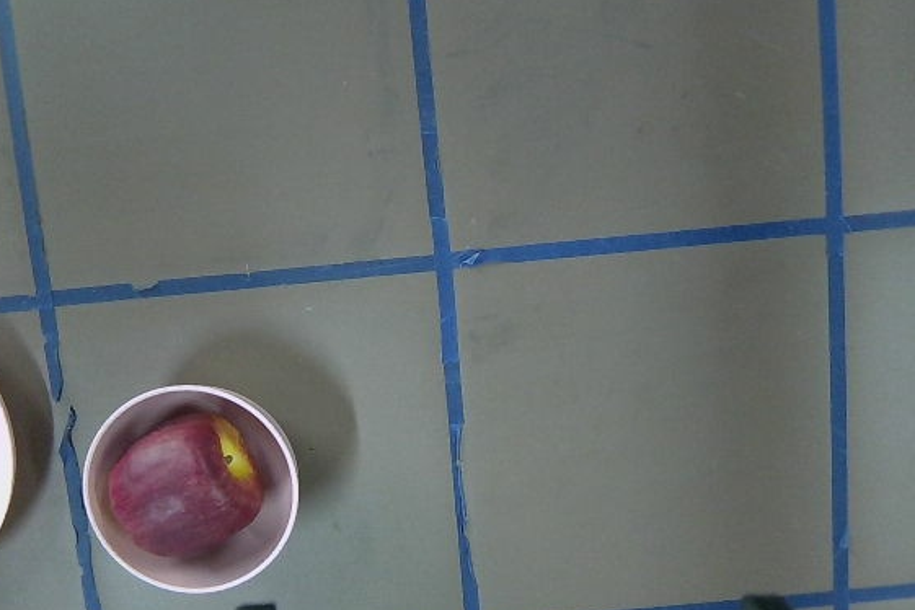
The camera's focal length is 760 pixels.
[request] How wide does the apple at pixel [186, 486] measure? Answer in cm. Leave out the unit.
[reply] 7.9
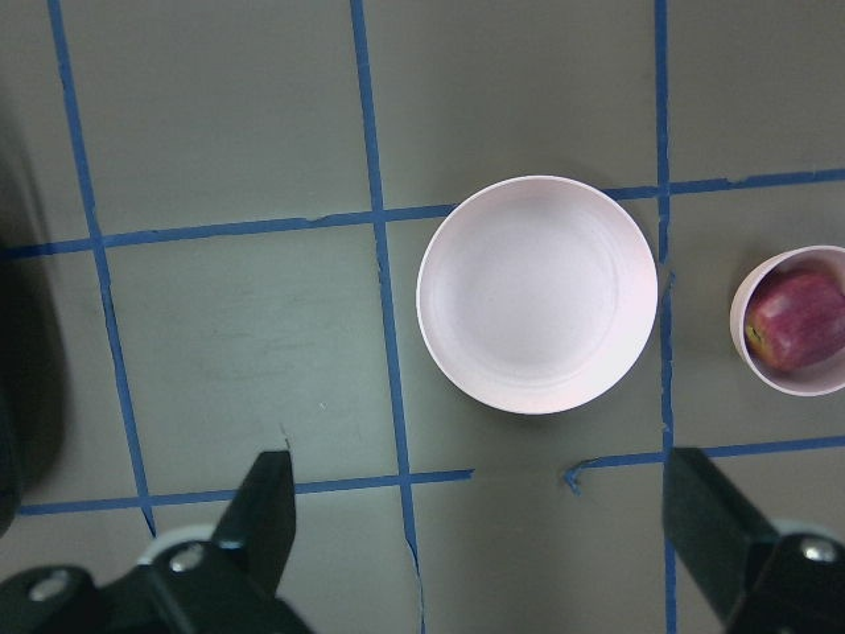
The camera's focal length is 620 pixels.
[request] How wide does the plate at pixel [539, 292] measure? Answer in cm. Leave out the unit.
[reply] 19.5
